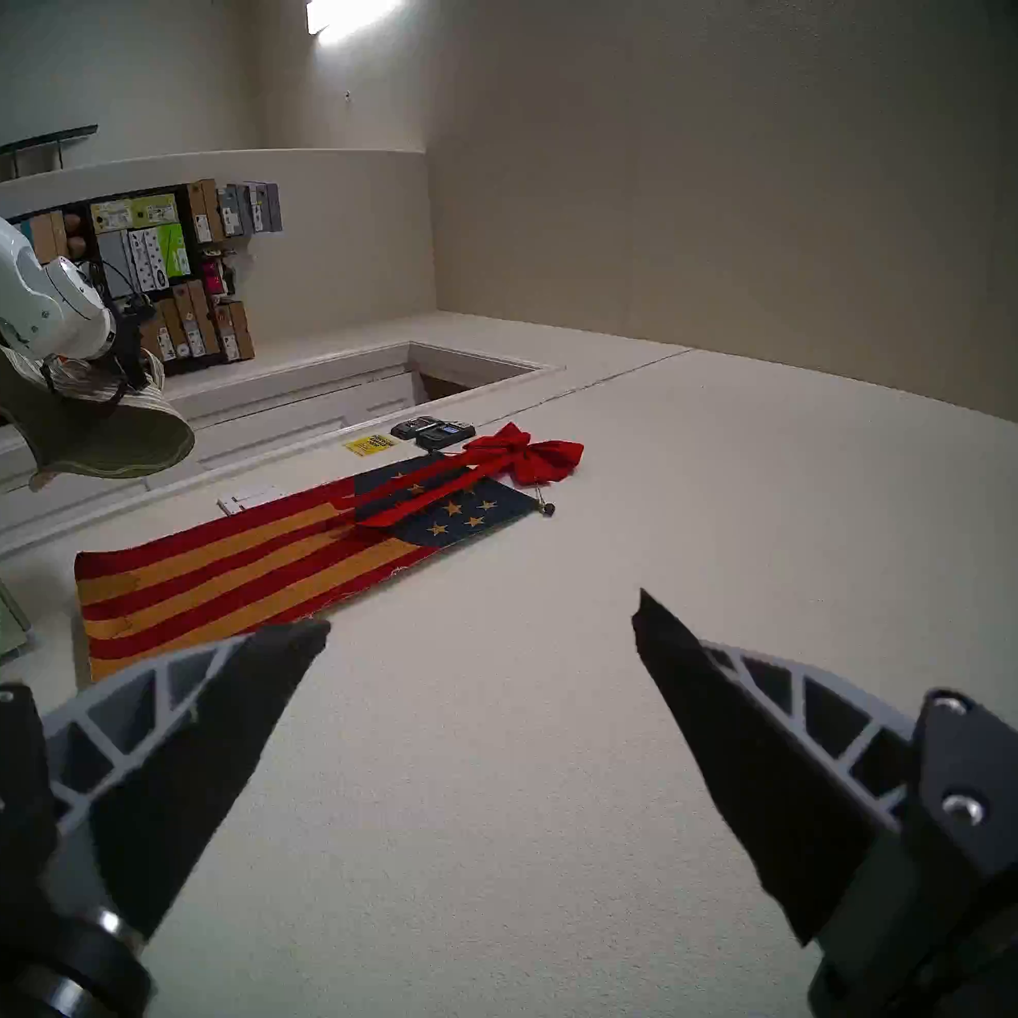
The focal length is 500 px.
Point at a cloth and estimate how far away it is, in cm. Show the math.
Pixel: (300, 553)
Edge pixels: (83, 618), (510, 488)
Size in pixels = √((510 - 83)² + (618 - 488)²) = 446 px
Physical size ≈ 72.6 cm
Depth = focal length × physical size / size in pixels = 500 × 72.6 / 446 = 81.4 cm
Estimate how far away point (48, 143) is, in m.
2.812
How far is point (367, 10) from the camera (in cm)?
250.4
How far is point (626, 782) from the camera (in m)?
0.441
